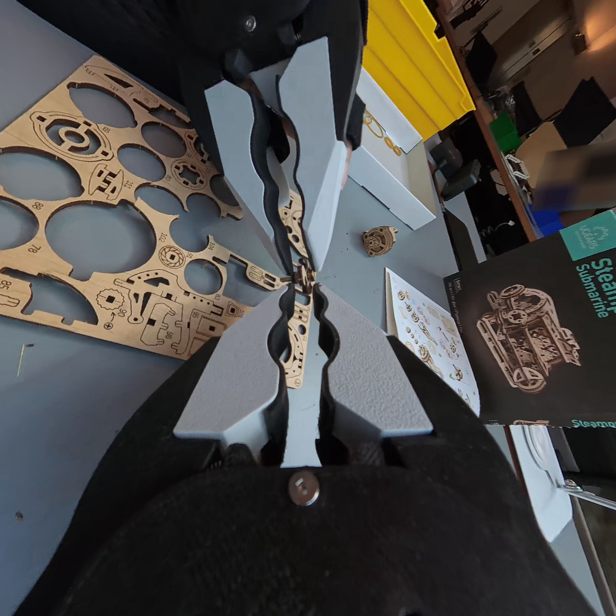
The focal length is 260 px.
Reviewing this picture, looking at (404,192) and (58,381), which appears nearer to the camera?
(58,381)

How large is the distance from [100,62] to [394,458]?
0.834 ft

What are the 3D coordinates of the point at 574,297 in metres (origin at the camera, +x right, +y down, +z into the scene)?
(0.271, -0.010, 0.263)

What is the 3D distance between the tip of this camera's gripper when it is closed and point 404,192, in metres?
0.243

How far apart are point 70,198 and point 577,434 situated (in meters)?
1.455

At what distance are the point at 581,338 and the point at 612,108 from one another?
73.67 inches

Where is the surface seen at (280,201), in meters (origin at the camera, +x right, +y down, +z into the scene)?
(-0.018, -0.070, 0.171)

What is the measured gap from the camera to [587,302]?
254 mm

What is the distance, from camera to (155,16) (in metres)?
0.175

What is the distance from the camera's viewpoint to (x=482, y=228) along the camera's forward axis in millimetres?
1756

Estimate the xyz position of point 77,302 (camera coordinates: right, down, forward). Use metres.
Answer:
(-0.104, -0.003, 0.116)

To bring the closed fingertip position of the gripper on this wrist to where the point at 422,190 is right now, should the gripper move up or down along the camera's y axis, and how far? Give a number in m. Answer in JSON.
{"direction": "up", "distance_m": 0.163}

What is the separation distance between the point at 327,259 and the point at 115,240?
0.511 ft

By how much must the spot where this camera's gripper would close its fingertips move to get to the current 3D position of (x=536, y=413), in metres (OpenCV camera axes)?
(0.239, 0.123, 0.115)

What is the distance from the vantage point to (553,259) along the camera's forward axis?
283 mm

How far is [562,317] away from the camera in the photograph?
26.7 cm

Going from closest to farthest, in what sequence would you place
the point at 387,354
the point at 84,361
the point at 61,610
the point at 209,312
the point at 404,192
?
the point at 61,610, the point at 387,354, the point at 84,361, the point at 209,312, the point at 404,192

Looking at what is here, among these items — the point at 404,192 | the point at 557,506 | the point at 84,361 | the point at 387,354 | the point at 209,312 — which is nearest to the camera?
the point at 387,354

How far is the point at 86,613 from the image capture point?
0.037 meters

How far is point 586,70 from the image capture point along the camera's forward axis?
431.2cm

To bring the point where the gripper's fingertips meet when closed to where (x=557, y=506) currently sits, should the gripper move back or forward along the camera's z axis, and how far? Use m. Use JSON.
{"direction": "forward", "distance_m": 0.214}

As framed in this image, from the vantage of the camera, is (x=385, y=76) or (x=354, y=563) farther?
(x=385, y=76)

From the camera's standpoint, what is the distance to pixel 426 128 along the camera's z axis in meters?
0.448

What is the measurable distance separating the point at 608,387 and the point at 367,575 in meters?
0.325

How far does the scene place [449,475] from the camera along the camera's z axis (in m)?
0.056

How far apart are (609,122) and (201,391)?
2.156m

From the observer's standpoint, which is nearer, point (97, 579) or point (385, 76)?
point (97, 579)
